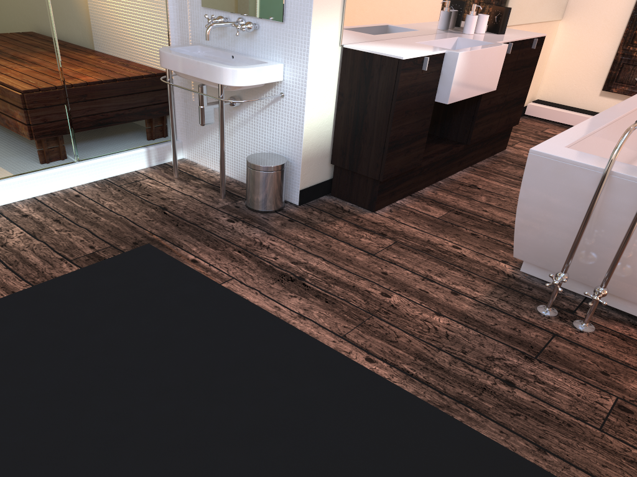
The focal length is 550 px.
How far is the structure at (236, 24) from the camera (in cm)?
277.4
